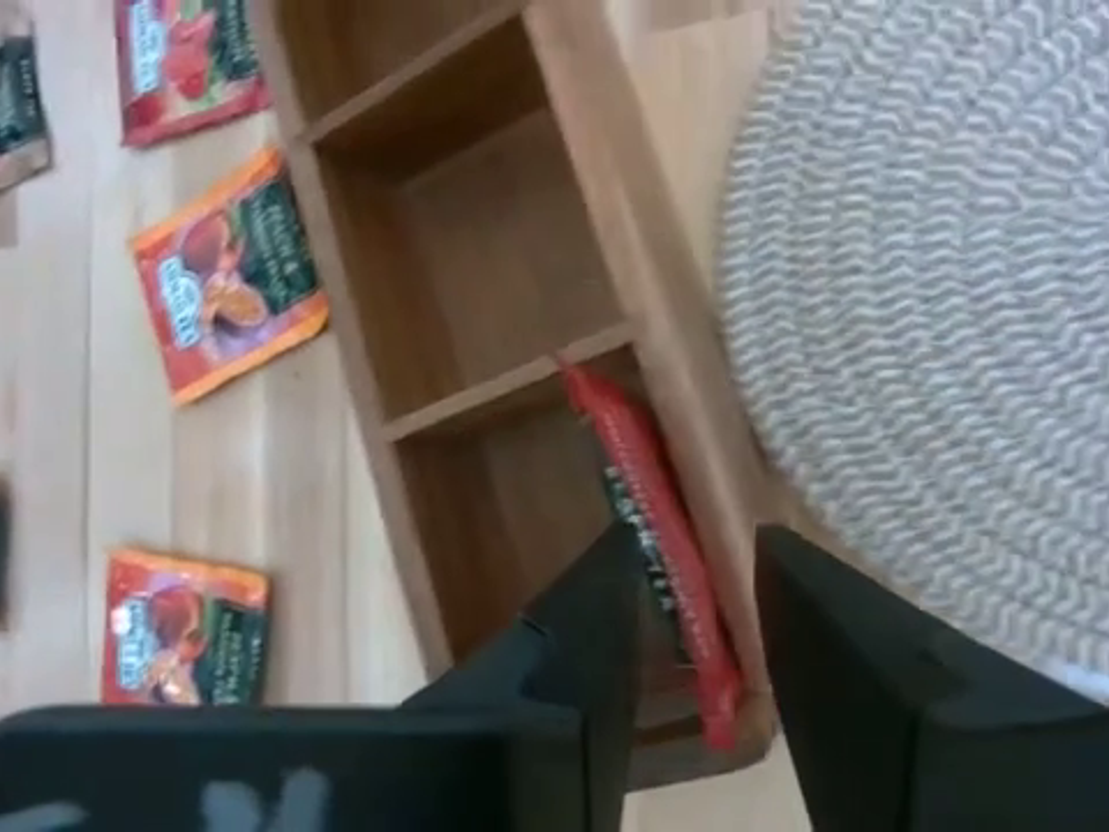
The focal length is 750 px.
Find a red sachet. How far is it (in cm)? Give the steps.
Position in the image: (620, 419)
Edge pixels: (599, 378), (734, 717)
Apparent size = sqrt((734 - 599)^2 + (717 - 378)^2) = 365 px
Actual size ≈ 7.1 cm
Depth = focal length * actual size / apparent size = 750 * 7.1 / 365 = 14.6 cm
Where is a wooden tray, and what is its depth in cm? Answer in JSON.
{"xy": [502, 255], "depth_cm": 21.3}
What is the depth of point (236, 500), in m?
0.254
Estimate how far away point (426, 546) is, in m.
0.172
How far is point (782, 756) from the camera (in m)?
0.189
